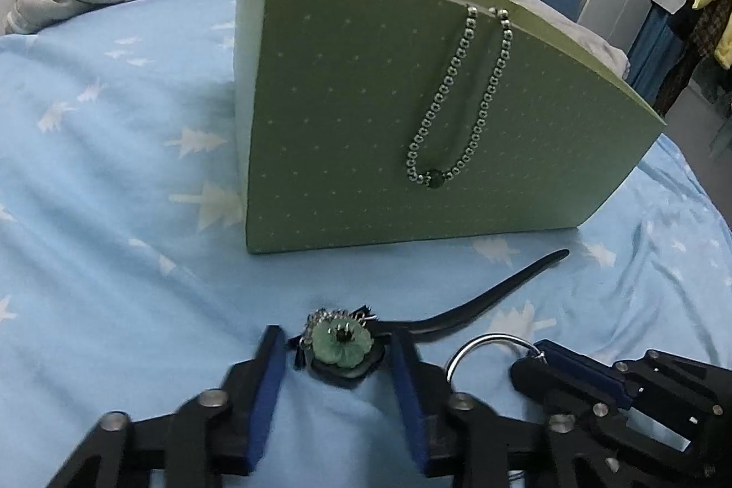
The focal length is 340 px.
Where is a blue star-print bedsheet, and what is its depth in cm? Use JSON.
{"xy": [79, 273], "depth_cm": 11.1}
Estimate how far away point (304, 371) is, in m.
0.11
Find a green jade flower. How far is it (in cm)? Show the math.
Pixel: (342, 343)
Edges: (312, 332), (369, 351)
Apparent span = sqrt((369 - 312)^2 + (351 - 332)^2) = 60 px
Real span: about 2.0 cm
Distance from the camera = focal length * real span / apparent span = 340 * 2.0 / 60 = 11.3 cm
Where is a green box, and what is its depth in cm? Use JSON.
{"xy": [348, 39], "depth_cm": 7.2}
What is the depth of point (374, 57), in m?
0.08
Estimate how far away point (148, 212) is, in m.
0.14
